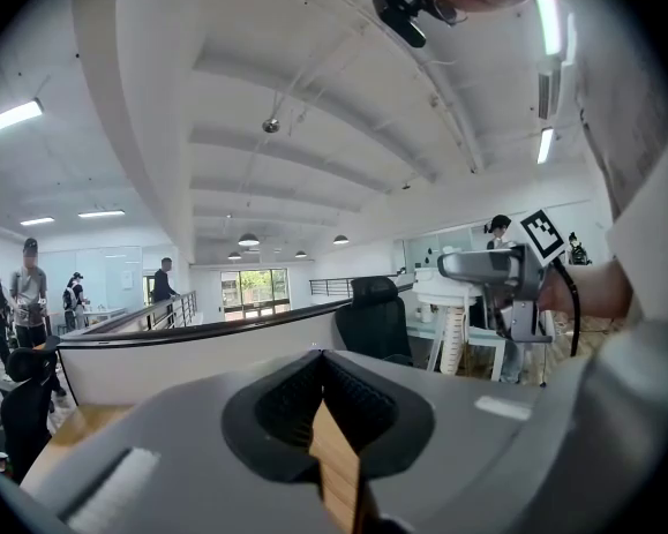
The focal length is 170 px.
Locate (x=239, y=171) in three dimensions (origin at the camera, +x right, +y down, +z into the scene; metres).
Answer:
(-2.164, -2.235, 3.400)

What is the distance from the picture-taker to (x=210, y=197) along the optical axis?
3.898 m

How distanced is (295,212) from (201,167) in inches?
139.96

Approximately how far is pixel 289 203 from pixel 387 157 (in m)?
3.193

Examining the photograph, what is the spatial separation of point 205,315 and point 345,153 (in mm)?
6783

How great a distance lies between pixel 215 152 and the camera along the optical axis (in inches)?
102.58

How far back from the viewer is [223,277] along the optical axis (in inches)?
220.49

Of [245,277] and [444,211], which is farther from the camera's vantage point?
[245,277]

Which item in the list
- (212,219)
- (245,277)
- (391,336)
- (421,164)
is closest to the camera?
(391,336)

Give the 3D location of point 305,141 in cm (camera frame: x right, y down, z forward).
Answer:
(-54.1, -248.6, 295.9)

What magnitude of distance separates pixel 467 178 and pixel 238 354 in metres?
5.893

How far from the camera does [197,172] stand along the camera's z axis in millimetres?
3000

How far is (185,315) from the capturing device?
11.351ft

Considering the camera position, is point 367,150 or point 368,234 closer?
point 367,150

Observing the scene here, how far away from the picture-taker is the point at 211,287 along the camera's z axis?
18.154 ft

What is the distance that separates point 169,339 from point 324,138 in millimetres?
3769

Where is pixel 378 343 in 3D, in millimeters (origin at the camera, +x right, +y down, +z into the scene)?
(269, 449, 966)

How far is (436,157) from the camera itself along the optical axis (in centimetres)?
348.7

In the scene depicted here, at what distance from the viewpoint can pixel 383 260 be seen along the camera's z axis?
5.863 metres

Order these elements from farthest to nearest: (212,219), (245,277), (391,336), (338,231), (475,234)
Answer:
(338,231), (245,277), (212,219), (475,234), (391,336)

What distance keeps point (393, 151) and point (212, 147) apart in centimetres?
354.4

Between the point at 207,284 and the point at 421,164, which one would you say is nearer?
the point at 421,164

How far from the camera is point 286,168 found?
3710mm
